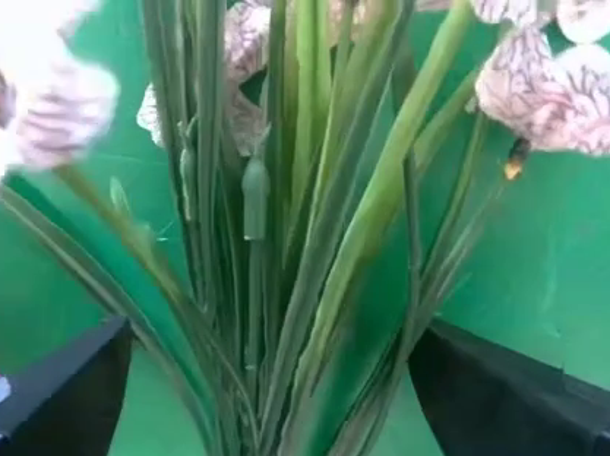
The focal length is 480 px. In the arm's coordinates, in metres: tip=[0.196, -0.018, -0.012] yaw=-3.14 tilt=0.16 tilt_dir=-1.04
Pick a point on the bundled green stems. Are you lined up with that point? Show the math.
Bundled green stems: pixel (283, 263)
Where the gripper would land: (283, 339)
Error right in the image ≈ -0.001 m
Error up in the image ≈ 0.019 m
Image right, in the arm's axes = (cos(yaw), sin(yaw)) = (cos(-3.14), sin(-3.14)) = (-1.000, -0.002)
Image up, in the arm's axes = (-sin(yaw), cos(yaw)) = (0.002, -1.000)
Move = error right × image right + error up × image up = -0.001 × (-1.000, -0.002) + 0.019 × (0.002, -1.000) = (0.001, -0.019) m
Goal = tip + move = (0.196, -0.018) + (0.001, -0.019) = (0.197, -0.037) m
Distance to move = √(0.001² + (-0.019)²) = 0.019 m
Lined up (within 0.02 m)? 0.019 < 0.02, so yes
